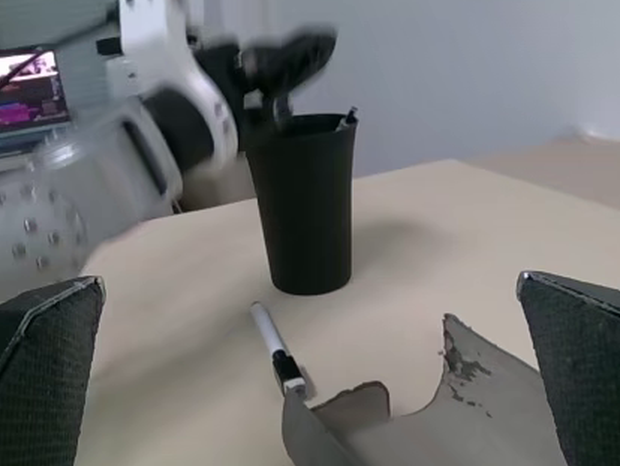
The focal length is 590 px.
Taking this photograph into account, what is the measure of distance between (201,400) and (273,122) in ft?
0.551

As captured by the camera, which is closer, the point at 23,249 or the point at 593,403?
the point at 593,403

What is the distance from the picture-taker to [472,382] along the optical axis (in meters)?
0.278

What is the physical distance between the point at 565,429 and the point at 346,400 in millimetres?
186

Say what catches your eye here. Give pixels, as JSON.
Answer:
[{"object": "cup", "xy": [306, 213]}]

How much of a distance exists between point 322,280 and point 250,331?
0.070 m

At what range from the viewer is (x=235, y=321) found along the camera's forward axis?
0.400m

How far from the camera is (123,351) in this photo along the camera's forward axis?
0.370 meters

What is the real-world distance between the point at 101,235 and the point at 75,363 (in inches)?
7.63

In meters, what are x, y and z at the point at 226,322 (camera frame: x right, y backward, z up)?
(-0.057, -0.398, -0.061)

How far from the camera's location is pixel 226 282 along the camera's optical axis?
46.2 centimetres

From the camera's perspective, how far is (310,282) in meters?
0.423

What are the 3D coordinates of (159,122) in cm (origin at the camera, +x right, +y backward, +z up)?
(-7.4, -28.8, 5.4)

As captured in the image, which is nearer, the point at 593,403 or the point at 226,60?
the point at 593,403

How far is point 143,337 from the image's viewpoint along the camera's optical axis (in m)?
0.386

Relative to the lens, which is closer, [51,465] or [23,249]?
[51,465]

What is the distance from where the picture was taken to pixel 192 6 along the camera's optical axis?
32.0 centimetres

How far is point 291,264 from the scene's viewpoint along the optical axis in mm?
419
